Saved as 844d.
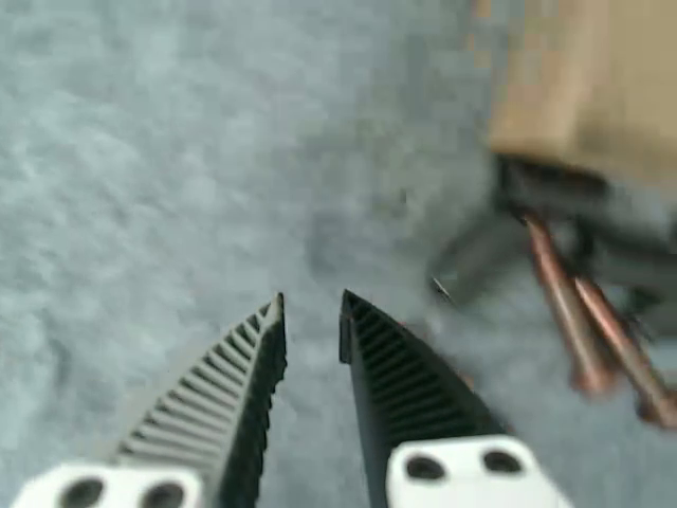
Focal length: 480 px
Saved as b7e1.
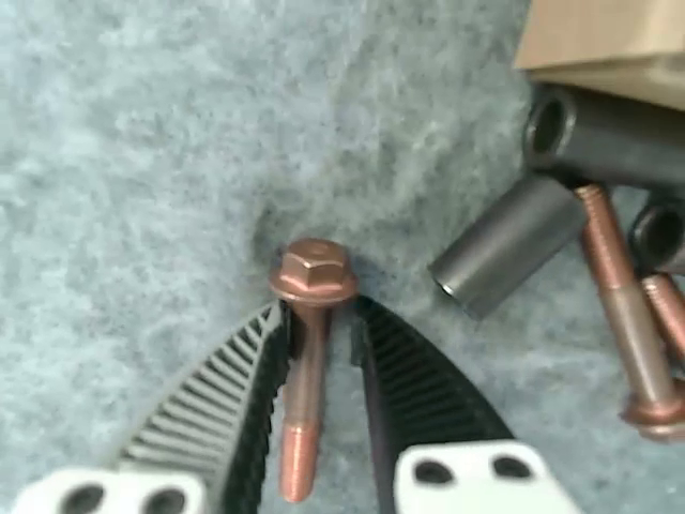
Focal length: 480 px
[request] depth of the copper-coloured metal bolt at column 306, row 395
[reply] approx. 0.119 meters
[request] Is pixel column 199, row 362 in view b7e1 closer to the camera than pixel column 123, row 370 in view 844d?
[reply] yes
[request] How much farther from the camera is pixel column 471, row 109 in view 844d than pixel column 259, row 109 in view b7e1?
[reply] 0.045 meters
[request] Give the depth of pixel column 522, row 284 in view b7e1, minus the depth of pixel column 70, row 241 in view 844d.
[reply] -0.035 meters
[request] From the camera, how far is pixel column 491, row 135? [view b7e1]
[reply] approx. 0.107 meters
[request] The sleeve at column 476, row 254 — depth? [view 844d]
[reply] approx. 0.152 meters
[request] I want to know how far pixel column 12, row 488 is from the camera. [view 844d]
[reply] approx. 0.172 meters
